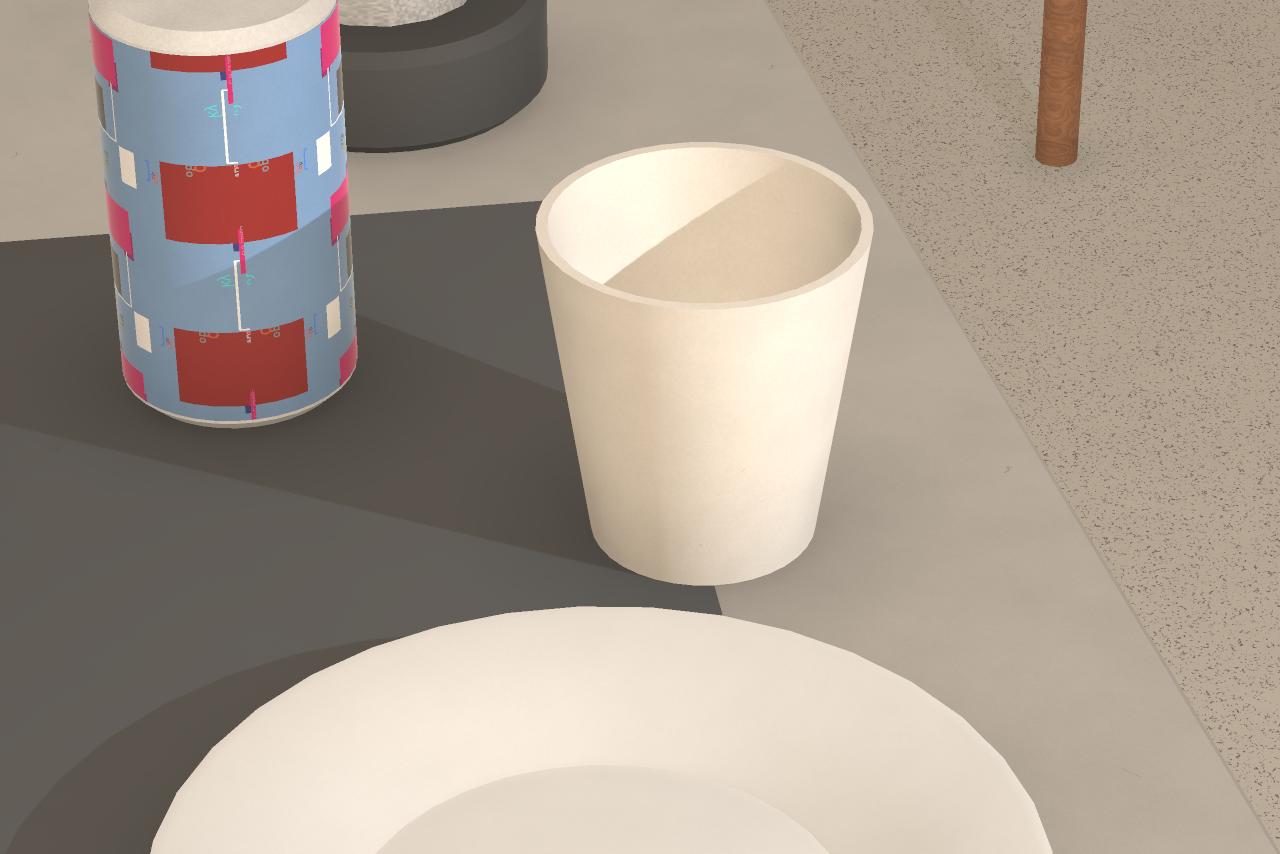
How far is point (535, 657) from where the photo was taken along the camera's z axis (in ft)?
2.983

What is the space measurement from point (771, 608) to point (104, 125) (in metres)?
0.221

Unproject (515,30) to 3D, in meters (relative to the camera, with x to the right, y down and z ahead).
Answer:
(-0.039, -0.124, 1.161)

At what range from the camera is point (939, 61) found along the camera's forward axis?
2592 millimetres

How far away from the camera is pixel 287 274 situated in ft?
3.282

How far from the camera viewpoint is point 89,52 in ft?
4.001

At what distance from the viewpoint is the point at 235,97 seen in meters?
0.966

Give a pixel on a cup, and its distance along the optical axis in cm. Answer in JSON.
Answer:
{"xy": [703, 381], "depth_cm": 91.6}

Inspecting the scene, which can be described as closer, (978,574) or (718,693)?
(718,693)

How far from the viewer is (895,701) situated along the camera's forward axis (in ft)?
2.917

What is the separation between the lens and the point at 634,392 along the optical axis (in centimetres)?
92.4

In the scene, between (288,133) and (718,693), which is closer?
(718,693)

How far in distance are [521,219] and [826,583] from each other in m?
0.208

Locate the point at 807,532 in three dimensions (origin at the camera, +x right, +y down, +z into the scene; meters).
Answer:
(0.044, 0.028, 0.971)

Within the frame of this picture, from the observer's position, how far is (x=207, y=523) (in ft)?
3.236

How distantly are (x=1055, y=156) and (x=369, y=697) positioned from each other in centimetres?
161.9

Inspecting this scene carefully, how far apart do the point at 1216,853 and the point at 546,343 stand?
280 millimetres

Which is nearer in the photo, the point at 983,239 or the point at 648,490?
the point at 648,490
